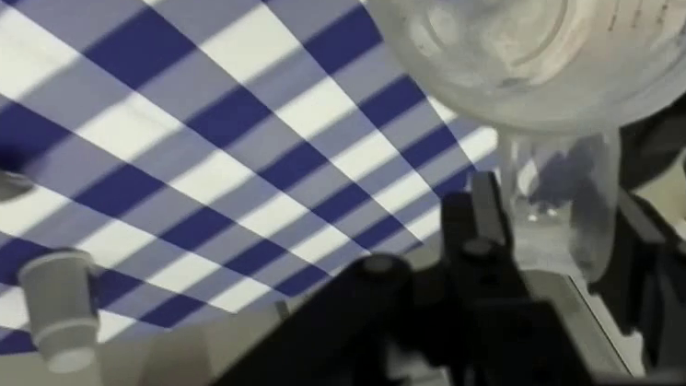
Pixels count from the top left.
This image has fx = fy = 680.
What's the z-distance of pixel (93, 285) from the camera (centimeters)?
48.5 centimeters.
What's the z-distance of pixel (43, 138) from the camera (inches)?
Close to 14.4 inches.
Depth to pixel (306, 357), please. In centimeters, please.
I'd say 10.2 centimeters.
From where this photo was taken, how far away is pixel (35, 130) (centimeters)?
Looks like 36.0 centimeters.
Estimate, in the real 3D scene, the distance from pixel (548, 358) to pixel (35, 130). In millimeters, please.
The distance is about 329 millimeters.
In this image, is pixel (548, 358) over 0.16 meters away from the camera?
No
